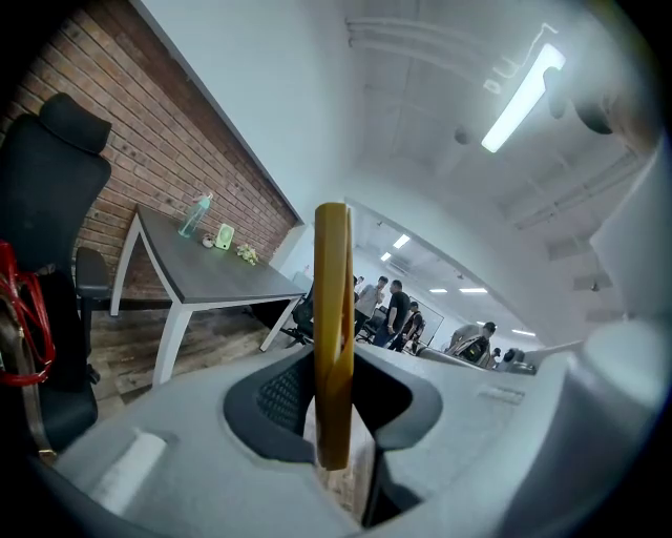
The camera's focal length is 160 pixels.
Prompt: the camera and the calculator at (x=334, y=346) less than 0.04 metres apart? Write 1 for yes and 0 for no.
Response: 0

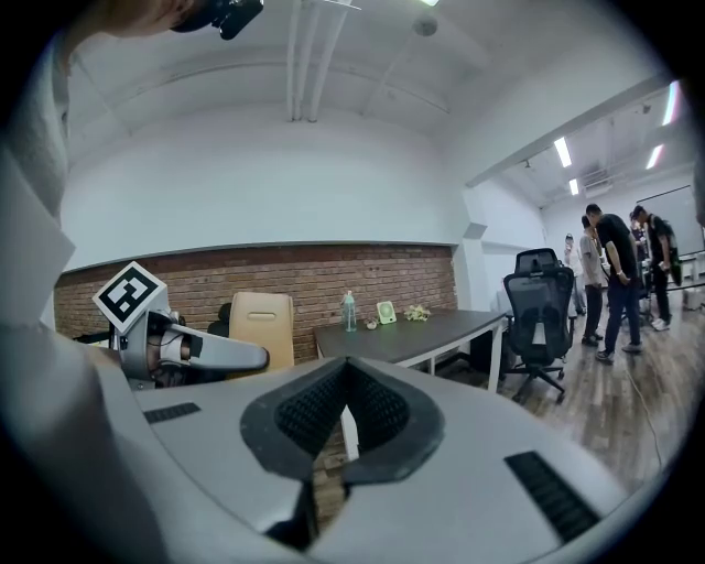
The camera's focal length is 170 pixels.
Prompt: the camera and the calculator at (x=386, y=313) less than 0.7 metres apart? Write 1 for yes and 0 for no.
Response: 0

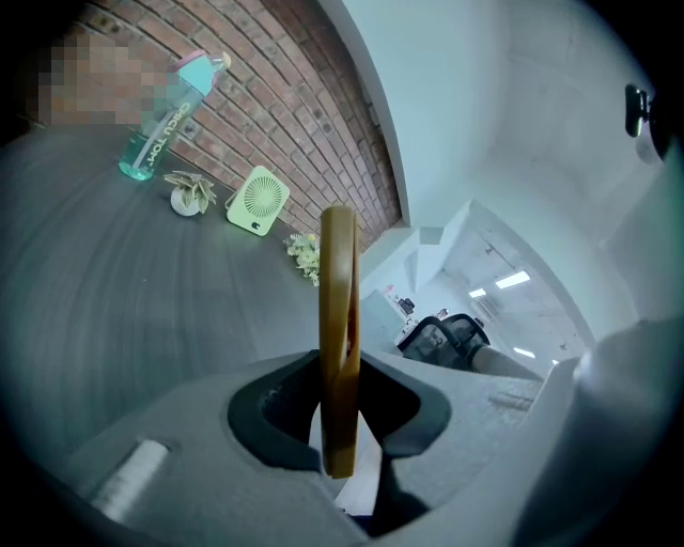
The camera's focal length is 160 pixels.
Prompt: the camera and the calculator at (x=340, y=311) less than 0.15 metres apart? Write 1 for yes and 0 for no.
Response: 1

